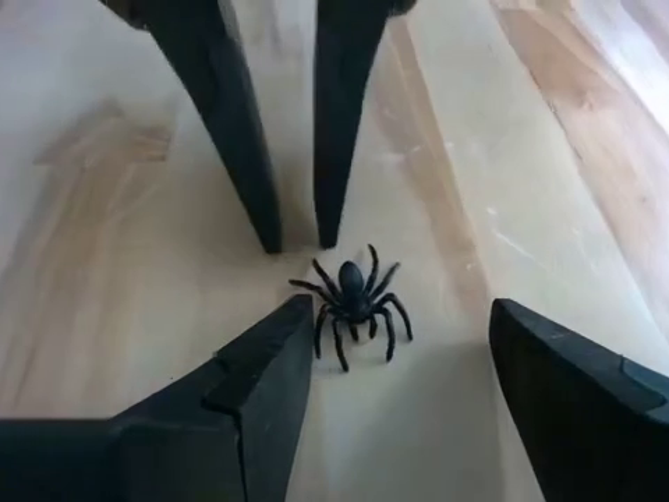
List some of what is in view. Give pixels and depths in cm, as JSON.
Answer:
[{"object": "spider", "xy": [351, 301], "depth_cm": 10.2}]

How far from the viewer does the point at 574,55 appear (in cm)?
16.5

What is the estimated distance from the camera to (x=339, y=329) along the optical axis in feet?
0.326

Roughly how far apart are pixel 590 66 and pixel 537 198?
78 millimetres

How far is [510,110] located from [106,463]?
14.5cm

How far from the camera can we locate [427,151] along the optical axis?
0.430ft

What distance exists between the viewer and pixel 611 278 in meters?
0.107

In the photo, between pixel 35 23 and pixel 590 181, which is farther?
pixel 35 23

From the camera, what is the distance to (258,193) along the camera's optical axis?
0.102m

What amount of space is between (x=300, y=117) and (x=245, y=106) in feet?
0.144

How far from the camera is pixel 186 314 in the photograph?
10.0 cm

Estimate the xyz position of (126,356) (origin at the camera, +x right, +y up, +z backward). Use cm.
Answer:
(-4.2, -2.1, -9.4)

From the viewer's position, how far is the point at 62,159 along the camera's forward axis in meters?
0.124

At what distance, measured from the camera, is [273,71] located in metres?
0.149

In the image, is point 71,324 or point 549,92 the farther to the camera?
point 549,92

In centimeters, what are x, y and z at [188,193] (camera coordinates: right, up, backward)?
(-3.7, 1.5, -11.9)

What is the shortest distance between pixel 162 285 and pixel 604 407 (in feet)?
0.290

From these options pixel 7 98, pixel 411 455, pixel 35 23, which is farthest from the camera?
pixel 35 23
